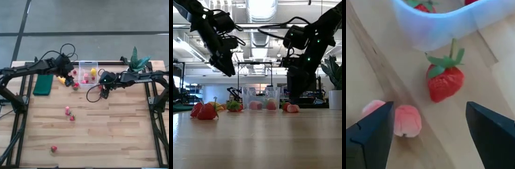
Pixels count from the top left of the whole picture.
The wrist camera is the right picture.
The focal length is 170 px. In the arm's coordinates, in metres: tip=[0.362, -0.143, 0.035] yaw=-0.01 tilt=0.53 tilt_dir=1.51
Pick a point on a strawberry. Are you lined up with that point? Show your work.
Strawberry: pixel (443, 81)
Spot straight below the gripper: (430, 109)
Gap right in the picture ≈ 0.009 m
Gap up in the picture ≈ 0.021 m
Picture right, in the arm's axes = (cos(yaw), sin(yaw)) = (cos(-0.01), sin(-0.01)) = (1.000, -0.010)
Picture up, in the arm's axes = (-sin(yaw), cos(yaw)) = (0.010, 1.000)
Move = gap right × picture right + gap up × picture up = 0.009 × (1.000, -0.010) + 0.021 × (0.010, 1.000) = (0.009, 0.021) m
Goal = tip + move = (0.362, -0.143) + (0.009, 0.021) = (0.371, -0.122) m
Length of the move = √(0.009² + 0.021²) = 0.023 m
Lined up (within 0.02 m)? 0.023 ≥ 0.02, so no
